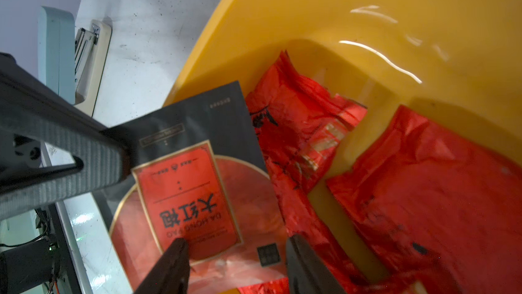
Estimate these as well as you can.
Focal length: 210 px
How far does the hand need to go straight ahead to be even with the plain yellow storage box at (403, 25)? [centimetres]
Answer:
4 centimetres
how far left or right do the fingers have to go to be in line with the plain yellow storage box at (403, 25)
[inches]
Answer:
Right 3 inches
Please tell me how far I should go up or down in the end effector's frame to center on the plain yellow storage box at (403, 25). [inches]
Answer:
Up 3 inches
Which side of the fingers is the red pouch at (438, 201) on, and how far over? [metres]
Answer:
Right 0.08 metres
